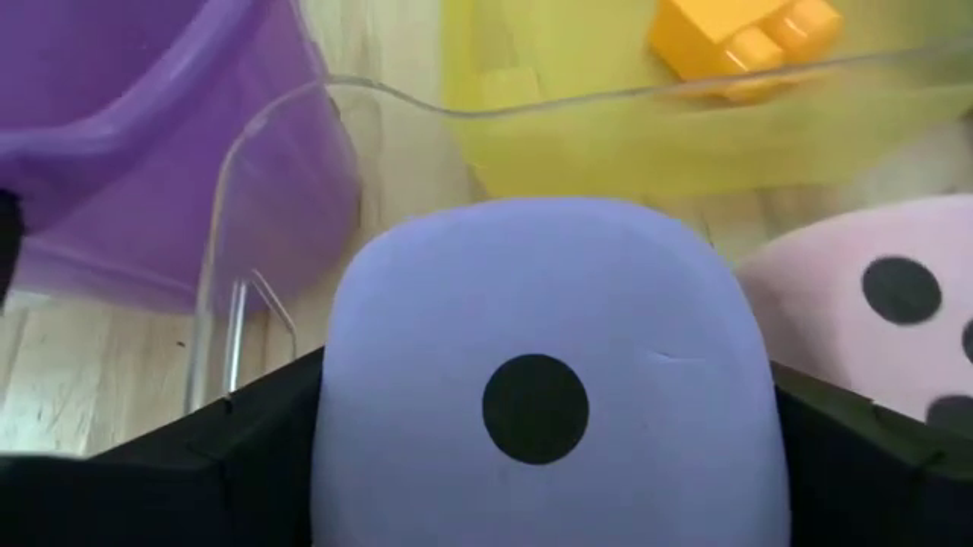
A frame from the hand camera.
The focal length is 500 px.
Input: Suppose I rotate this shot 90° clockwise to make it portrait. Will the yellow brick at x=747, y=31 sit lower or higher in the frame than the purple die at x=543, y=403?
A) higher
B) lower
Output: B) lower
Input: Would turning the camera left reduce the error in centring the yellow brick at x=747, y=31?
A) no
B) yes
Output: A) no
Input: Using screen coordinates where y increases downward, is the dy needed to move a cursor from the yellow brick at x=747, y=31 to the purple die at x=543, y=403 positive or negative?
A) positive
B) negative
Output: A) positive
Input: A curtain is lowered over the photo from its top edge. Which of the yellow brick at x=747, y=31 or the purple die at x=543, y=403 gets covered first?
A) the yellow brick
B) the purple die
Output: A) the yellow brick
